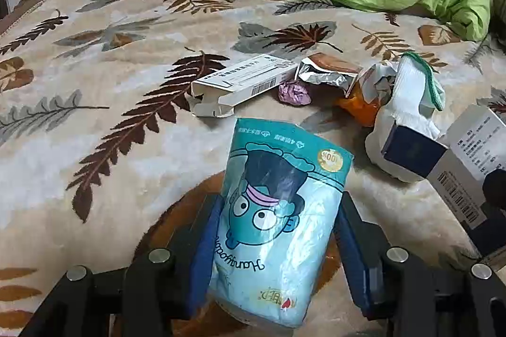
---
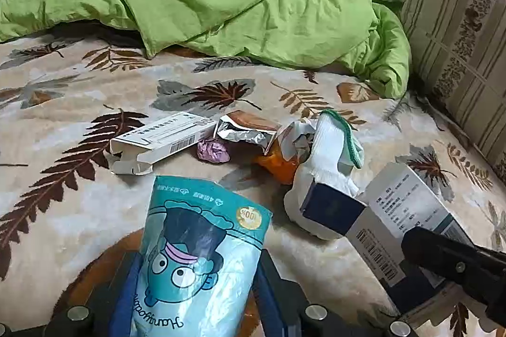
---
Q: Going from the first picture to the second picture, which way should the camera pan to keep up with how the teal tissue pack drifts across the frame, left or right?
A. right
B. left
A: B
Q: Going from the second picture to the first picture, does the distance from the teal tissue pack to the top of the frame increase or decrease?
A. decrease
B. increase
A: A
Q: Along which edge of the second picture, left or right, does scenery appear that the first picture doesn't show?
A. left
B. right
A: B
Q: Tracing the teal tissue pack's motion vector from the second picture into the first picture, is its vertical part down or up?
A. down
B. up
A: B
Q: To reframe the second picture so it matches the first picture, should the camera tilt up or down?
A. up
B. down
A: B
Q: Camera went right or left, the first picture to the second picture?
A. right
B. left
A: A
